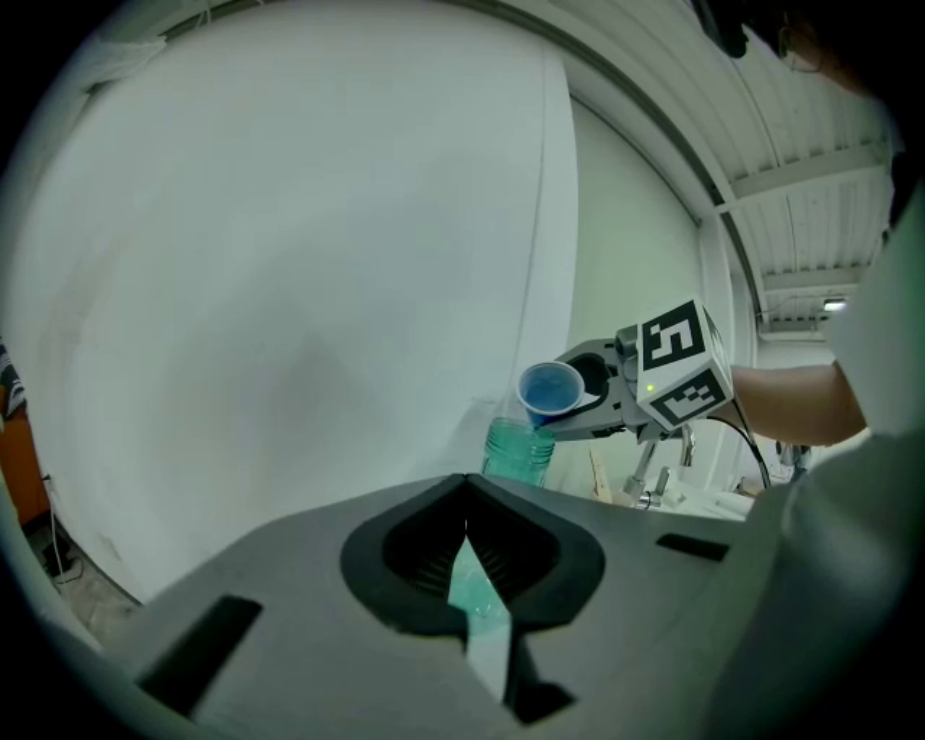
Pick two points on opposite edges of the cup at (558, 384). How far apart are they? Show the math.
Physical size ≈ 7.5 cm
Opposite edges: (522, 403), (579, 374)
Size in the image = √((579 − 522)² + (403 − 374)²) = 64 px
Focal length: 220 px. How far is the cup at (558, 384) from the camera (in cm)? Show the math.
Distance from the camera = focal length × physical size ÷ size in the image = 220 × 7.5 ÷ 64 = 25.8 cm
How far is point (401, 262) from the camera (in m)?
0.26
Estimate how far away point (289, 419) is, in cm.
23.0
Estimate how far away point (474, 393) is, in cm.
30.0
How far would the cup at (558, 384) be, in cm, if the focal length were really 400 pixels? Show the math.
Distance from the camera = focal length × physical size ÷ size in the image = 400 × 7.5 ÷ 64 = 46.9 cm
